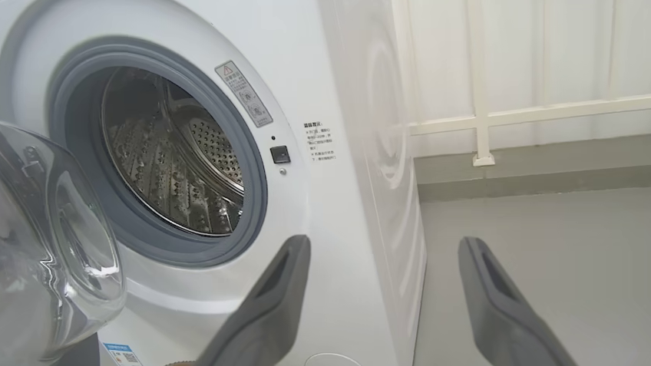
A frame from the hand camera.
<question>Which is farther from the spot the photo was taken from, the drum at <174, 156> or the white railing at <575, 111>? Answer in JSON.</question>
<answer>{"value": "white railing"}</answer>
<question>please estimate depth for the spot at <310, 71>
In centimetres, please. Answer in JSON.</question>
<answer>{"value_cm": 41.8}</answer>
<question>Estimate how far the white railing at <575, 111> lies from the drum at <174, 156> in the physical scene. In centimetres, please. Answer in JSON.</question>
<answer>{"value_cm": 118.9}</answer>
